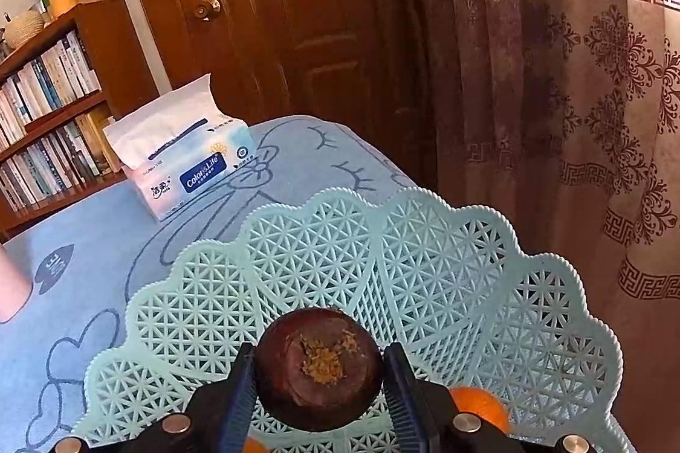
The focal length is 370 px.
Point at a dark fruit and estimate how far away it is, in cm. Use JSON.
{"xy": [317, 362], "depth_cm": 10.8}
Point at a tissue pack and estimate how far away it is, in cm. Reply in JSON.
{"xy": [176, 147], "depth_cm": 33.8}
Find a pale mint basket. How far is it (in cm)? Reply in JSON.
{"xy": [437, 280], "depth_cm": 17.8}
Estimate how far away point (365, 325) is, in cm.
19.5
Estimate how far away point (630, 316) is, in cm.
42.2
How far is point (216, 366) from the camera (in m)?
0.188
